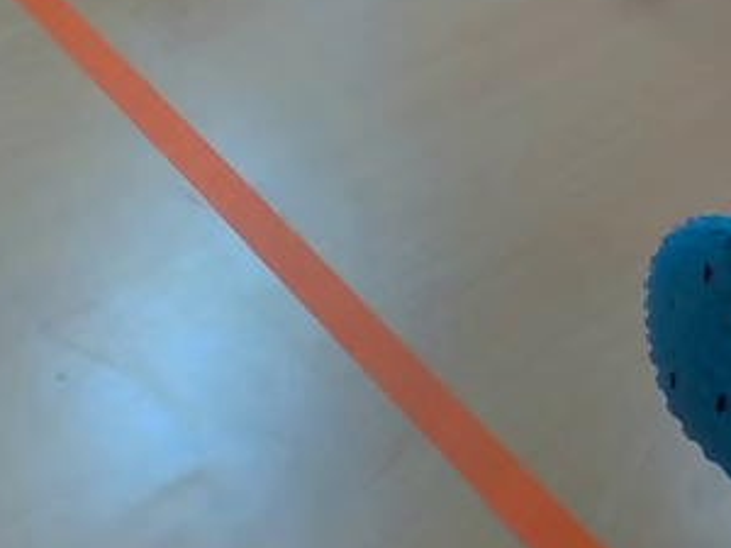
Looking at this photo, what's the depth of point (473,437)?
347 millimetres
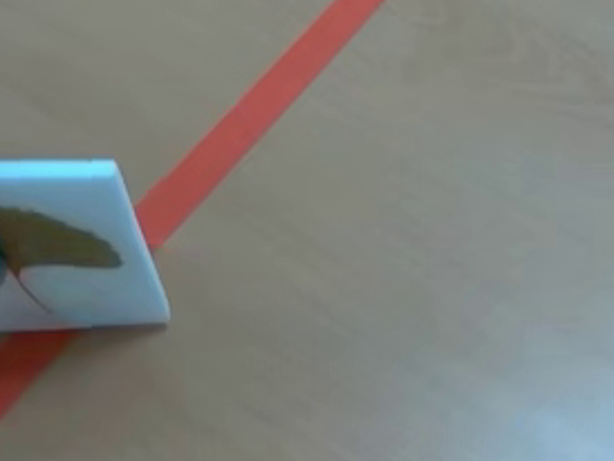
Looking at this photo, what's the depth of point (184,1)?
426 millimetres
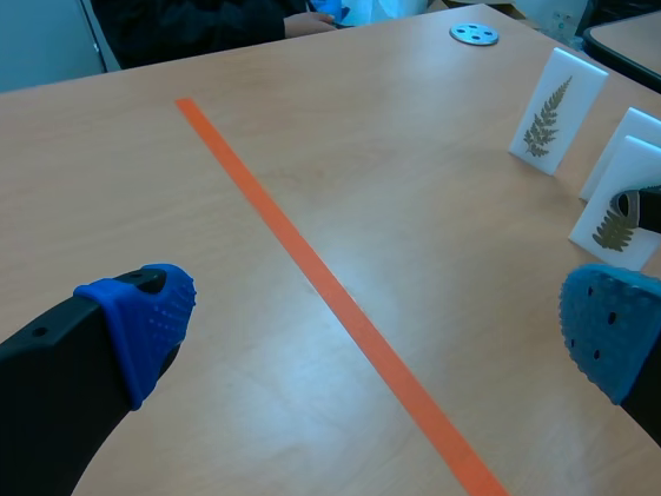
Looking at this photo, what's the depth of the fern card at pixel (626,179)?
363 millimetres
